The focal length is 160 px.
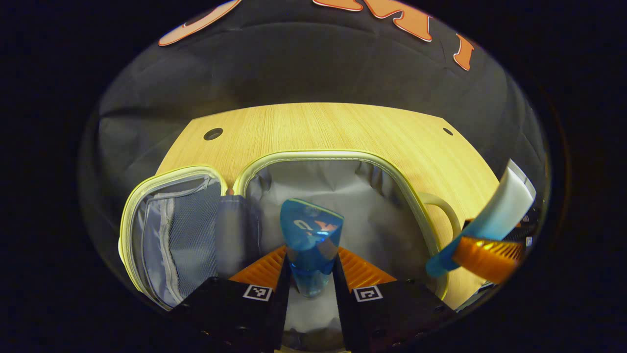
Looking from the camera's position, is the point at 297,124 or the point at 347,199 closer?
the point at 347,199

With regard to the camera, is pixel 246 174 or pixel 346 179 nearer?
pixel 246 174

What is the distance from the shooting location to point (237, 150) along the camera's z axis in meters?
0.32

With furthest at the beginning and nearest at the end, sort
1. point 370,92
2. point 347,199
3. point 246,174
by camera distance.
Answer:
point 370,92
point 347,199
point 246,174

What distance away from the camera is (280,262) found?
10.9 centimetres

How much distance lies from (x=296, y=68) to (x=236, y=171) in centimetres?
33.2

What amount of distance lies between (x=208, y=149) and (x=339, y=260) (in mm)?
381

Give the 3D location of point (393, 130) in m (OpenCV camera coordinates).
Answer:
(0.252, -0.177, 0.422)

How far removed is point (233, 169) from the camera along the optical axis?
0.29 metres

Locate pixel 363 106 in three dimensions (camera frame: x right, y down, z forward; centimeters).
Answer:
(18.0, -29.6, 48.1)

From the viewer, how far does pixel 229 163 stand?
296 millimetres

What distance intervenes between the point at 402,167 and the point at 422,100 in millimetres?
445

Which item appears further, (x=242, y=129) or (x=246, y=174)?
(x=242, y=129)

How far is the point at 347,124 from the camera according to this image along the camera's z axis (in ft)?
1.36

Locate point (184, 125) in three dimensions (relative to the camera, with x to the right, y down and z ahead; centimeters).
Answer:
(-43.3, -20.8, 36.6)

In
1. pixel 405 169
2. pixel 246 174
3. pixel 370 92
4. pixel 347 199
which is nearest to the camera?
pixel 246 174

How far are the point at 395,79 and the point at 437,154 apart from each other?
0.31 m

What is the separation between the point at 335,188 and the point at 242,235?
16.1cm

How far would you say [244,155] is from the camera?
31.1cm

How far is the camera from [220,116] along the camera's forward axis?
1.294ft

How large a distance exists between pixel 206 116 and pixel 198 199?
373 millimetres

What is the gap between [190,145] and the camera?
0.32m

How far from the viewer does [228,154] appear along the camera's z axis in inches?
12.21
